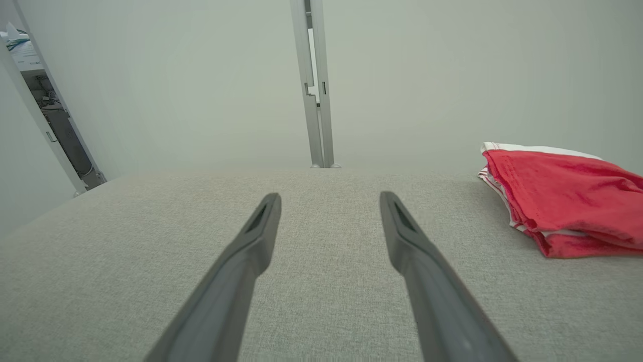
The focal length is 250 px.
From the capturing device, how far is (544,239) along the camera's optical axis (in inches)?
10.31

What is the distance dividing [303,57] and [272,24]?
0.12 meters

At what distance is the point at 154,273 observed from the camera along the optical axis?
0.949 ft

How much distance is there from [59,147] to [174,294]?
954 mm

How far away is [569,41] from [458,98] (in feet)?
0.89

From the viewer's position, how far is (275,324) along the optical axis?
222 millimetres

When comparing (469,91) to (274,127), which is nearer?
(469,91)

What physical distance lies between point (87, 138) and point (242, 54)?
844mm

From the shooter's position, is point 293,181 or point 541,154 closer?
point 541,154

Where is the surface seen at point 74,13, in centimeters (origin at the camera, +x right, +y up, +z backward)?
(-83.1, 56.7, -77.6)

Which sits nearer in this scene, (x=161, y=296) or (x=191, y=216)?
(x=161, y=296)

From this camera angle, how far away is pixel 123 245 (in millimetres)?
340

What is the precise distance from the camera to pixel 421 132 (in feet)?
2.41

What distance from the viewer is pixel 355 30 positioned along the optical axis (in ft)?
2.12

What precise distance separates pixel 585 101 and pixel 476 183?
519mm

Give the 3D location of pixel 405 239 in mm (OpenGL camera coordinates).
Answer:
(28, -20, -83)

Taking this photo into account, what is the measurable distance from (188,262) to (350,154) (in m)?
0.61

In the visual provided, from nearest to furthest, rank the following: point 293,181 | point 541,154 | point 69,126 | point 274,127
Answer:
point 541,154
point 293,181
point 274,127
point 69,126

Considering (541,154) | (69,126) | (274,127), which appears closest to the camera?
(541,154)

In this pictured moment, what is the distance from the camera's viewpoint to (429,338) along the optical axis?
0.06m

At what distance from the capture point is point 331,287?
0.25 meters

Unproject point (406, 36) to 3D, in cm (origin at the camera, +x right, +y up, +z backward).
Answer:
(22.2, 37.0, -62.9)

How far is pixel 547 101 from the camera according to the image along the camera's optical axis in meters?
0.62
